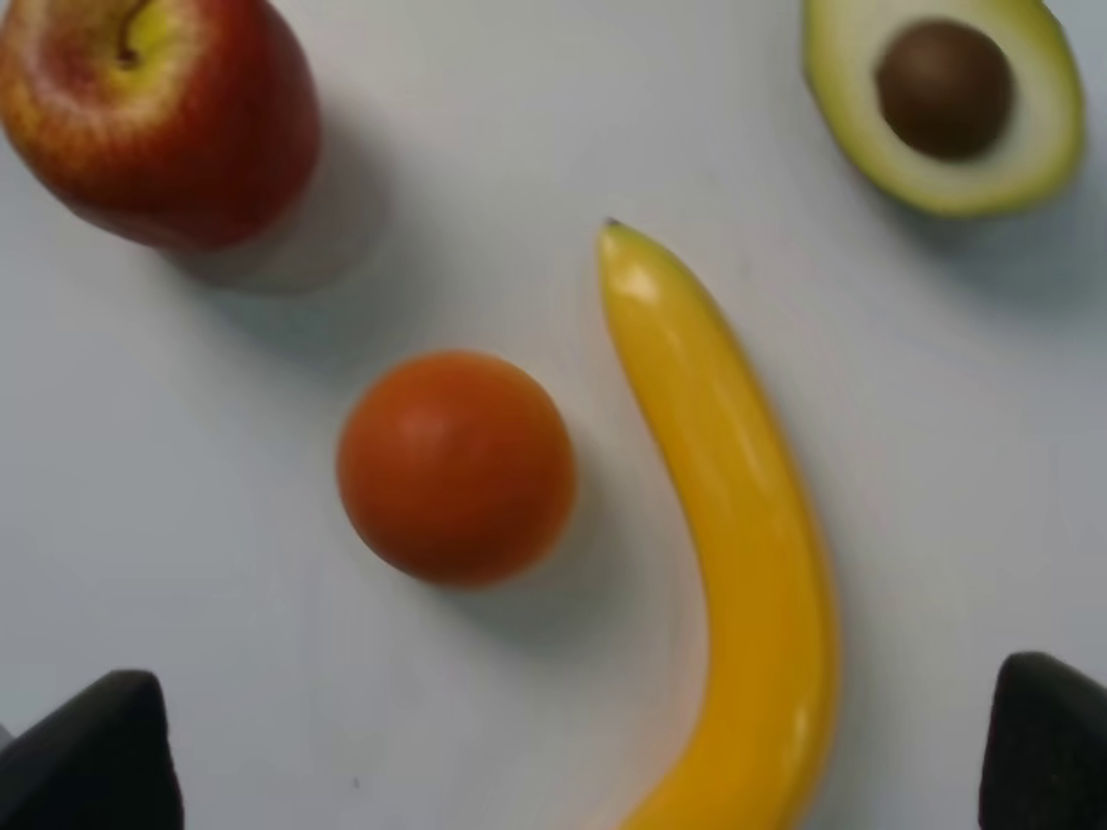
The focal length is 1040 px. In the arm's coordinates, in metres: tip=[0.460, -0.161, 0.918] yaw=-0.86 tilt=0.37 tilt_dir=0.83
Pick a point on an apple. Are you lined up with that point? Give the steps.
Apple: pixel (163, 116)
Spot straight below the gripper: (592, 505)
Offset right in the picture ≈ -0.103 m
Offset up in the picture ≈ 0.102 m
Picture right, in the arm's axes = (cos(yaw), sin(yaw)) = (cos(-0.86), sin(-0.86)) = (0.652, -0.758)
Picture up, in the arm's axes = (-sin(yaw), cos(yaw)) = (0.758, 0.652)
Move = offset right × picture right + offset up × picture up = -0.103 × (0.652, -0.758) + 0.102 × (0.758, 0.652) = (0.010, 0.145) m
Goal = tip + move = (0.460, -0.161) + (0.010, 0.145) = (0.470, -0.016) m
Distance to move = √(0.010² + 0.145²) = 0.145 m
Lined up (within 0.02 m)? 0.145 ≥ 0.02, so no
